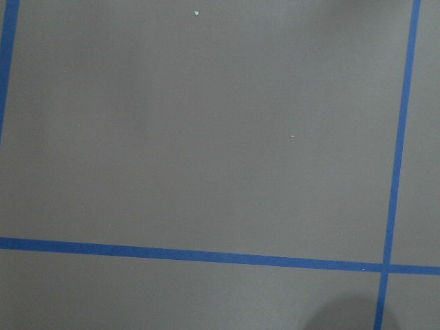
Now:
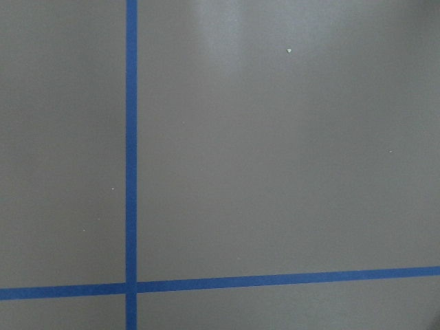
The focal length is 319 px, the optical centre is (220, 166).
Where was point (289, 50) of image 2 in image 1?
[197, 13]
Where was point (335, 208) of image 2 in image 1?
[224, 187]
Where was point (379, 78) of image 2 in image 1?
[290, 59]
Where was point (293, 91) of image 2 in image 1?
[194, 57]
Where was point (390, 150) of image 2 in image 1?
[292, 136]
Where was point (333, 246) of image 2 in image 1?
[217, 226]
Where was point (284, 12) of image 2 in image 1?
out of view
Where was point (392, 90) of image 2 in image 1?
[302, 73]
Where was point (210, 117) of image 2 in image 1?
[97, 70]
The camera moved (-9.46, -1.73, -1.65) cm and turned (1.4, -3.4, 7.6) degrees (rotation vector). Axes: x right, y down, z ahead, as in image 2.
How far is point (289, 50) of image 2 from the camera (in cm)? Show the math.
In image 1: (197, 13)
Lens distortion: small
Without the rotation = (197, 13) rotated by (-1.4, 3.4, -7.6) degrees = (197, 26)
Shift in x = 197 - 289 = -92 px
Pixels from centre = 197 - 220 = -23 px
Depth = (focal length × move right - pixels from centre × move ahead) / shift = (319 × (-9.46) - (-23) × (-1.65)) / (-92) = (-3017.74 - 37.95) / (-92) = -3055.69 / (-92) = 33.2 cm
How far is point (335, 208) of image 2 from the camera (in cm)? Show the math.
In image 1: (224, 187)
Lens distortion: small
Without the rotation = (224, 187) rotated by (-1.4, 3.4, -7.6) degrees = (246, 193)
Shift in x = 246 - 335 = -89 px
Pixels from centre = 246 - 220 = 26 px
Depth = (focal length × move right - pixels from centre × move ahead) / shift = (319 × (-9.46) - 26 × (-1.65)) / (-89) = (-3017.74 - (-42.9)) / (-89) = -2974.84 / (-89) = 33.4 cm
